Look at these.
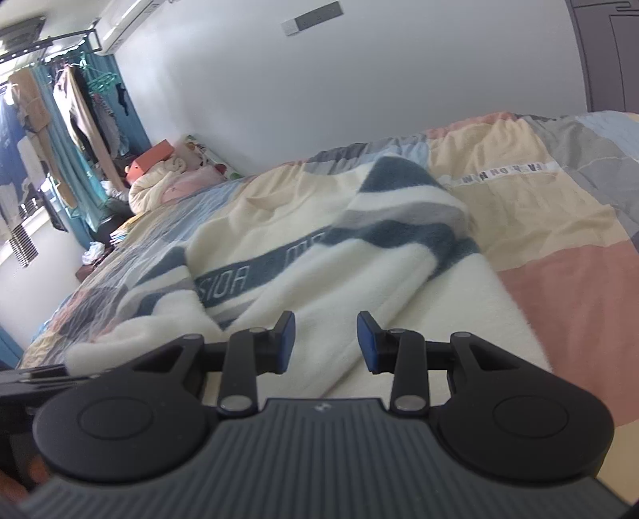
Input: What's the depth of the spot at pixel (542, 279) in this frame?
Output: 21.5 cm
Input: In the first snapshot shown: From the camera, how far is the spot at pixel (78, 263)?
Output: 186.8 cm
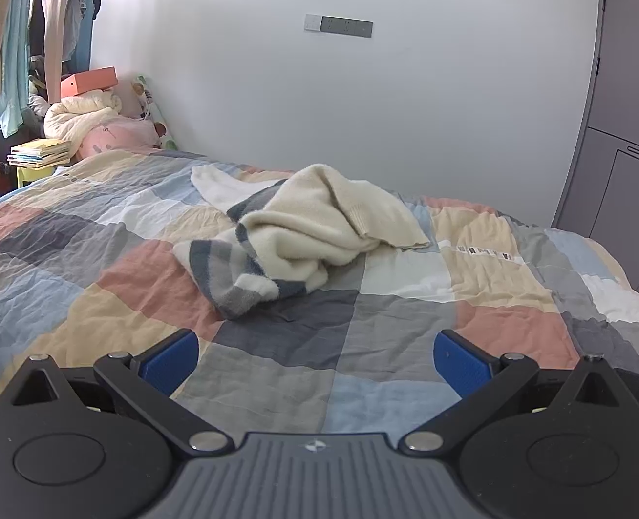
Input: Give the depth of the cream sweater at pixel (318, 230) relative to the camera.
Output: 56.9 cm
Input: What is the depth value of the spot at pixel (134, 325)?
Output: 43.9 cm
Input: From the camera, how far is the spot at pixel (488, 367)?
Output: 9.7 cm
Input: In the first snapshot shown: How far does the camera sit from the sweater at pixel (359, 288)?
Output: 26.6 cm
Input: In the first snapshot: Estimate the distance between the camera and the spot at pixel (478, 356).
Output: 7.8 cm
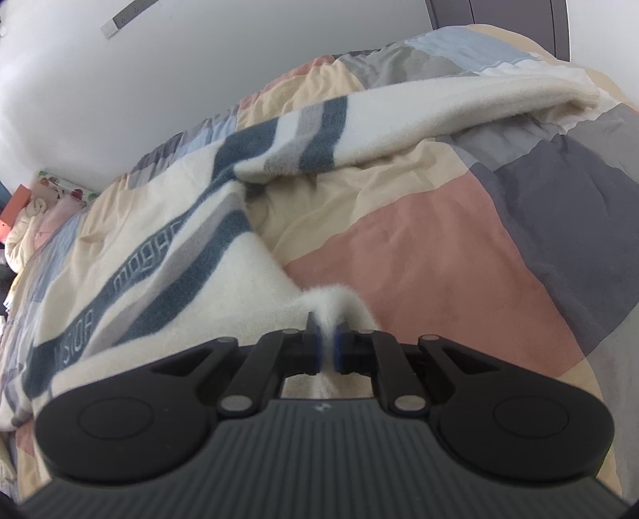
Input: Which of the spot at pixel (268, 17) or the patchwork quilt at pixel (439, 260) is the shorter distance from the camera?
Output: the patchwork quilt at pixel (439, 260)
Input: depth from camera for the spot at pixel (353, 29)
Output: 123.3 cm
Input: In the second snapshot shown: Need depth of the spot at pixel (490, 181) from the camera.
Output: 183.0 cm
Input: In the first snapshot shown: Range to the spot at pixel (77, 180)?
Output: 123.1 cm
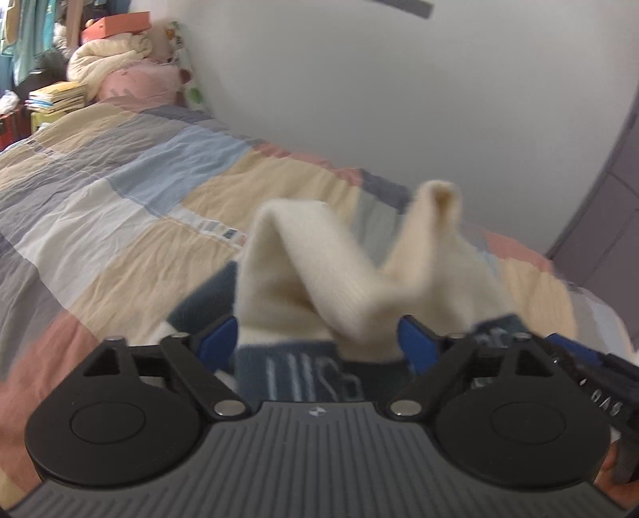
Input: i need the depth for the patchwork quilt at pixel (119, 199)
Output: 36.2 cm
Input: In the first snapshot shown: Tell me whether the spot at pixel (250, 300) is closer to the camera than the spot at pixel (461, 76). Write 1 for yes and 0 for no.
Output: 1
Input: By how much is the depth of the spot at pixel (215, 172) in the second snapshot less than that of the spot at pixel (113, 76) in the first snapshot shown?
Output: 48.5 cm
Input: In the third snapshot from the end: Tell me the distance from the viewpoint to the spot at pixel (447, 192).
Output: 190.8 cm
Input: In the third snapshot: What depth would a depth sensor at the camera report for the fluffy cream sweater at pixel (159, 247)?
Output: 32.5 cm
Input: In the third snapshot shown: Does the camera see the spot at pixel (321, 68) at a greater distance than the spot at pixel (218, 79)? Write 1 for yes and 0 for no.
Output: 0
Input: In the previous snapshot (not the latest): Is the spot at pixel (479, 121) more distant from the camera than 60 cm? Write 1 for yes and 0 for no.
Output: 0
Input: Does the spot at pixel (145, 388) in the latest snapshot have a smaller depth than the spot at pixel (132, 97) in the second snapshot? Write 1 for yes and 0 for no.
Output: 1
